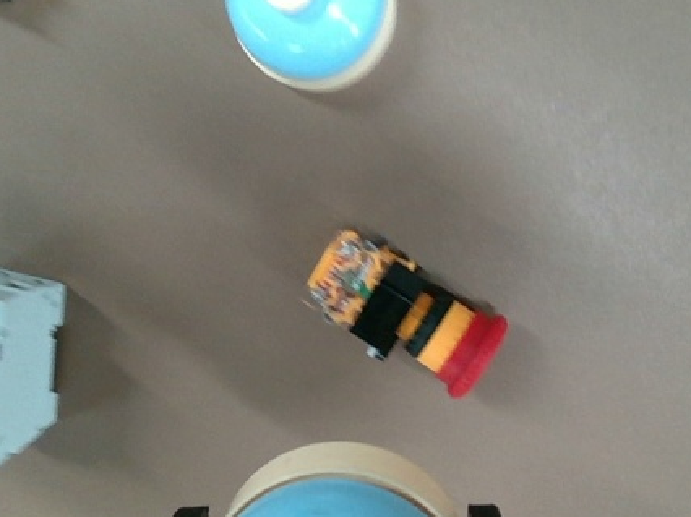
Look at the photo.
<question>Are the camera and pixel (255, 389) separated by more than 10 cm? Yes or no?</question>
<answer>yes</answer>
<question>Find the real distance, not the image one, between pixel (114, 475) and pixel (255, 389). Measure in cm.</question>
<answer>9.1 cm</answer>
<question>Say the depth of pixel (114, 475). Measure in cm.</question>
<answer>31.1 cm</answer>
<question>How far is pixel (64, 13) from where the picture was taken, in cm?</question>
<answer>27.6 cm</answer>
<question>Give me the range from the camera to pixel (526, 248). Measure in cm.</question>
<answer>25.5 cm</answer>
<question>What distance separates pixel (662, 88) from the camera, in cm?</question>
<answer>23.5 cm</answer>
